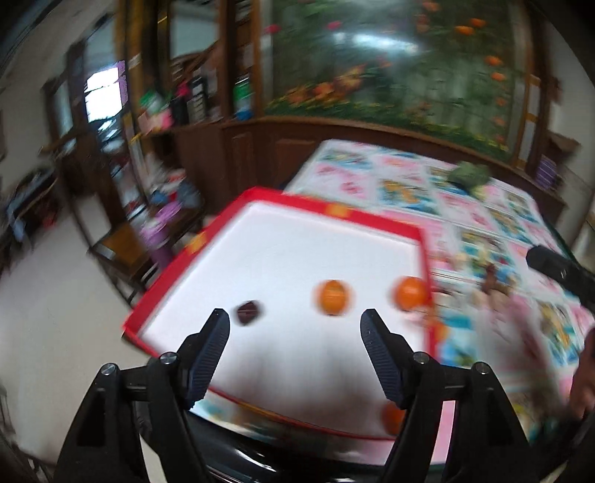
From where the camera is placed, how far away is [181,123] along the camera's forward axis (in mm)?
1295

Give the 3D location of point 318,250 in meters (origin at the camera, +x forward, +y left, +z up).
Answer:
(0.277, -0.028, 0.001)

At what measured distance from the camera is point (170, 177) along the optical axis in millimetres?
1585

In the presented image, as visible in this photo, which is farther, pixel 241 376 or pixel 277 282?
pixel 277 282

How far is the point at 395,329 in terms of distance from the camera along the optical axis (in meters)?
0.198

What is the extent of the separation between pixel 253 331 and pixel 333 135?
134.0 centimetres

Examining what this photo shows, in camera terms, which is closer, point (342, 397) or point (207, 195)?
point (342, 397)

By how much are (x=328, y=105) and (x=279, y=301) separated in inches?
53.88

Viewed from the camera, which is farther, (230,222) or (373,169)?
(373,169)

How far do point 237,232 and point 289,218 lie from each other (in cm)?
7.6

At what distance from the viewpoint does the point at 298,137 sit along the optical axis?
1.318m

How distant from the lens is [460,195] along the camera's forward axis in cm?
45.2

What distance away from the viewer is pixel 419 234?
285 millimetres

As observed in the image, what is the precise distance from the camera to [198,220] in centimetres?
84.9

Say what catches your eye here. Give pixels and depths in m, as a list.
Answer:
- orange [334, 292]: 0.196 m
- red tray [376, 219]: 0.300 m

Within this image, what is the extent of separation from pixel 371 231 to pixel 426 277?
0.353 feet

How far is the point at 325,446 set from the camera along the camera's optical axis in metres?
0.124

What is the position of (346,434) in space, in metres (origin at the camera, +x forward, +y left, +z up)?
(0.126, -0.038, -0.134)
